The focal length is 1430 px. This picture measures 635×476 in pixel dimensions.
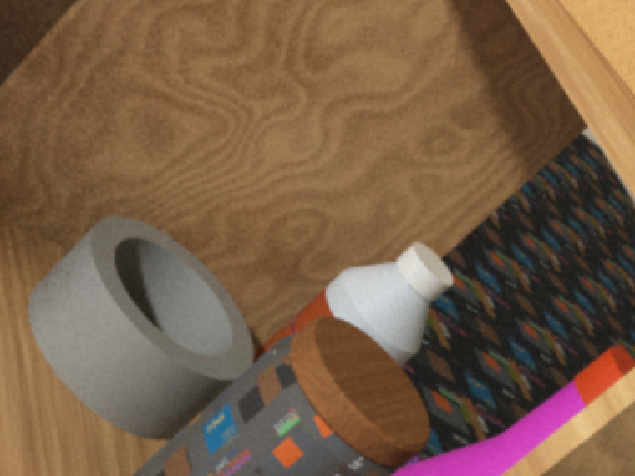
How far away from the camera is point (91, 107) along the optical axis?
27.85 inches

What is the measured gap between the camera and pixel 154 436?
694mm

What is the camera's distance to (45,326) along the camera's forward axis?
0.679 metres

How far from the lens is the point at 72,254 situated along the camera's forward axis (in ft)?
2.266

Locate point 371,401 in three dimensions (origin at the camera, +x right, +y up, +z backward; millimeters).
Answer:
(23, -68, -593)

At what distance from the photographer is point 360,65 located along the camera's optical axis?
0.732 m

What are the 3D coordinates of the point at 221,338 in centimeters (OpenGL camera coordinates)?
(-4.9, -5.1, -72.8)

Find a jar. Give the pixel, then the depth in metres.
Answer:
[274, 463], 0.588 metres

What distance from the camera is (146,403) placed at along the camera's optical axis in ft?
2.211

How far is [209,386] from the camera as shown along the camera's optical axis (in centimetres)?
68.1

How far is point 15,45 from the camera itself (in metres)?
0.725
